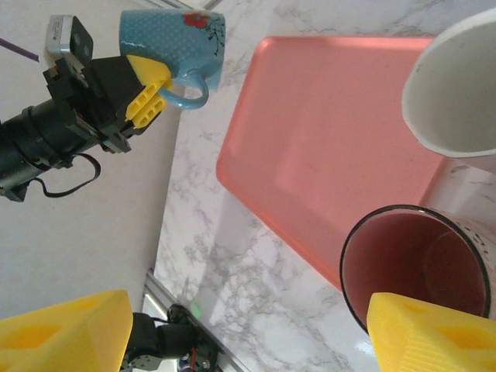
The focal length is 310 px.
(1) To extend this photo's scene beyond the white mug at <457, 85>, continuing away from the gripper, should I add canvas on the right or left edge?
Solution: right
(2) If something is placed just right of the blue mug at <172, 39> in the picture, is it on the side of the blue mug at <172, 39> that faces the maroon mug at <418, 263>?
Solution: yes
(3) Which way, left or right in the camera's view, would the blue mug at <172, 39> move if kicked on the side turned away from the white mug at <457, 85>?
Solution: right
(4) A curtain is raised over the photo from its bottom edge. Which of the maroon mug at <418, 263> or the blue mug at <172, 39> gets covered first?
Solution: the maroon mug
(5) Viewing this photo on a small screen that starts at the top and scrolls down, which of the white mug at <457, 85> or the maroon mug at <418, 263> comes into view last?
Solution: the maroon mug
